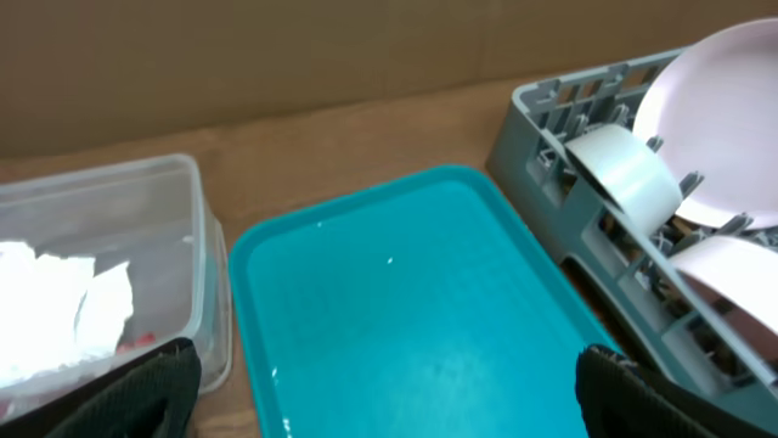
lateral correction for the teal tray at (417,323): right
